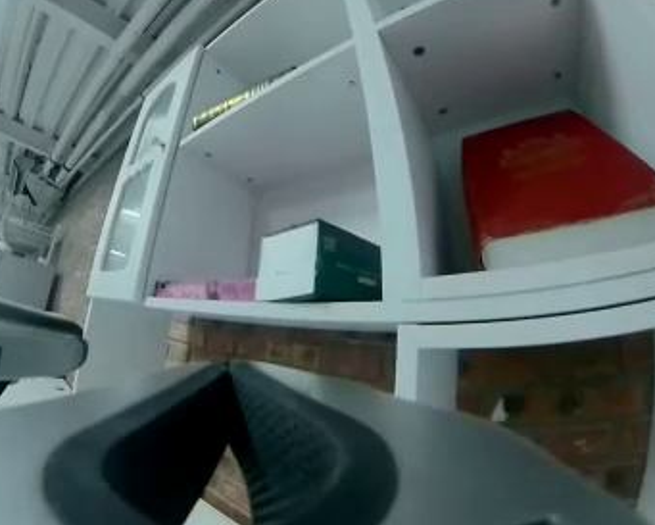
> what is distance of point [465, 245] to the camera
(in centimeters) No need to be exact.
45 centimeters
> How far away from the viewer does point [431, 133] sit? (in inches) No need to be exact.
19 inches
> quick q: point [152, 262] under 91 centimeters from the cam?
yes
